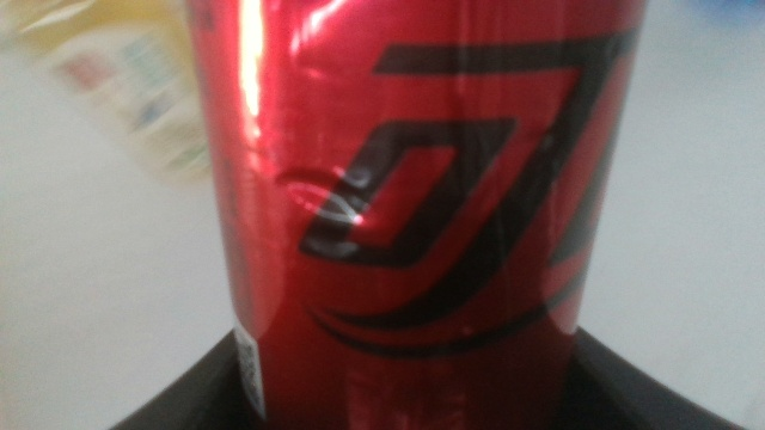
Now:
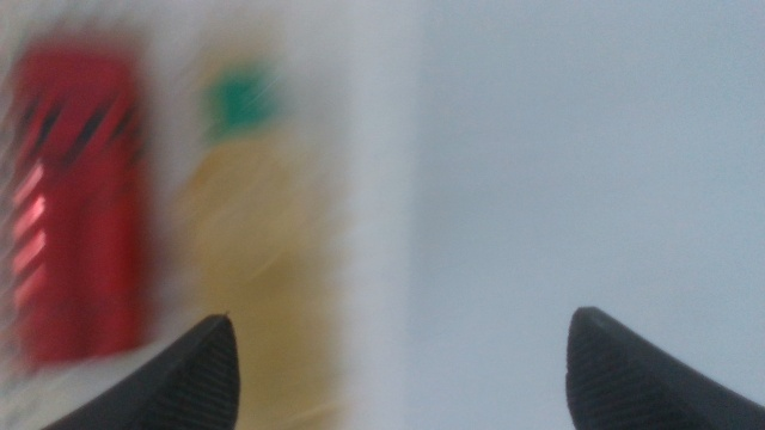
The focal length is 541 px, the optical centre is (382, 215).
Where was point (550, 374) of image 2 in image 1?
out of view
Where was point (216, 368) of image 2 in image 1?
on the gripper
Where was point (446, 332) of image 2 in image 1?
out of view
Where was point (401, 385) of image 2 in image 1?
out of view
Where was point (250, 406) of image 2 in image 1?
out of view
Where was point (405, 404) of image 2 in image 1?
out of view
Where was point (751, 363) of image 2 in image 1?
out of view
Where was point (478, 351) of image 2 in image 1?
out of view
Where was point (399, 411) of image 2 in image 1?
out of view
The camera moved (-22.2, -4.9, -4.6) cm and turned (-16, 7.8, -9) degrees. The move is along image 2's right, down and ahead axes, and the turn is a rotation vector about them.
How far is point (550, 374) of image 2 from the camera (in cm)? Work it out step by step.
In image 1: out of view, so can't triangulate
Depth: about 33.5 cm
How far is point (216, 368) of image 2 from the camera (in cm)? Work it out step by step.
In image 1: it moves with the camera, so can't triangulate
Depth: about 10.7 cm
